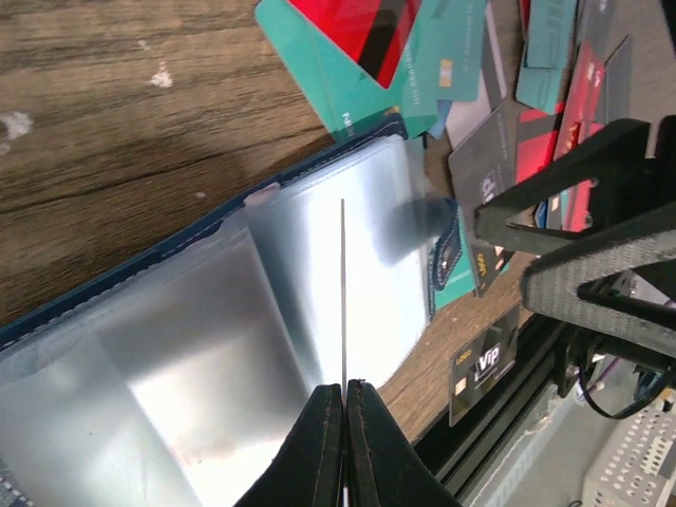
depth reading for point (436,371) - 23.1 cm
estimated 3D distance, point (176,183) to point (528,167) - 21.6 cm
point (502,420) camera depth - 31.6 cm
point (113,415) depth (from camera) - 9.3 cm
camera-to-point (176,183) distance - 11.0 cm
